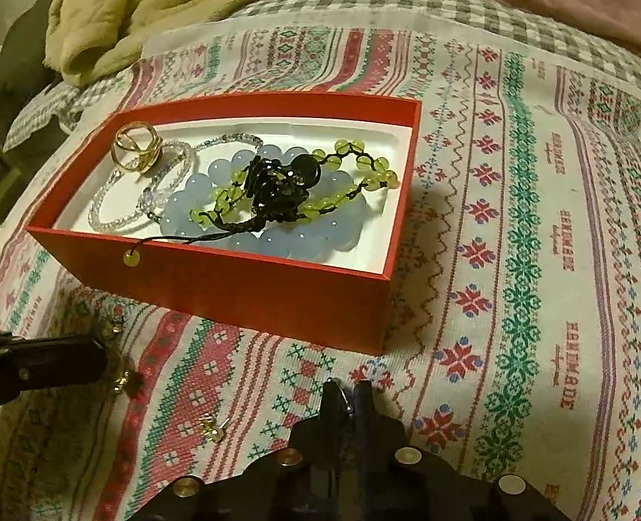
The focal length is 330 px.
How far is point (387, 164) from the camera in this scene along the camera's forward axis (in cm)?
12.0

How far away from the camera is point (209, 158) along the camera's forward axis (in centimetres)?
14.6

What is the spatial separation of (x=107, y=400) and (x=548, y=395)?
0.627 feet

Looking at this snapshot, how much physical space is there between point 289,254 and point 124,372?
9.8 centimetres

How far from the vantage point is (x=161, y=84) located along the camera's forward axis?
347 millimetres

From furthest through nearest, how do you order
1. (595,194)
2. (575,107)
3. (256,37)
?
(256,37) → (575,107) → (595,194)

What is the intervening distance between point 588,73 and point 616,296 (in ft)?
0.773

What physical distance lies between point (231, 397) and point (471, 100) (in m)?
0.242

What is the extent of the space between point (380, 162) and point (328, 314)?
0.195 feet

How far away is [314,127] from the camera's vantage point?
0.143 metres

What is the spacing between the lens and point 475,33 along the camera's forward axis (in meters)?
0.238

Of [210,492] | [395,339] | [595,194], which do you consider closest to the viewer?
[210,492]

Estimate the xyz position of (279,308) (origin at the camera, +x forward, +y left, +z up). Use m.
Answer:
(0.108, 0.013, -0.016)

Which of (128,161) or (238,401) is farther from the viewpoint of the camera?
(128,161)

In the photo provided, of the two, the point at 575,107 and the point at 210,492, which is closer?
the point at 210,492

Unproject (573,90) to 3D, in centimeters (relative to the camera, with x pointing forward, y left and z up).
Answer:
(20.6, -21.7, 16.4)

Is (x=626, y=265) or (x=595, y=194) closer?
(x=626, y=265)

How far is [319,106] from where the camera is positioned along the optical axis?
0.141 metres

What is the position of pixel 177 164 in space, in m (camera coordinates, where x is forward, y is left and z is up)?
(0.151, 0.071, 0.049)

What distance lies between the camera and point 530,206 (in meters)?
0.155

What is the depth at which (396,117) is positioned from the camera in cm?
13.4

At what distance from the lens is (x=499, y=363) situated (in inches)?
4.36

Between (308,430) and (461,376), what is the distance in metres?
0.062
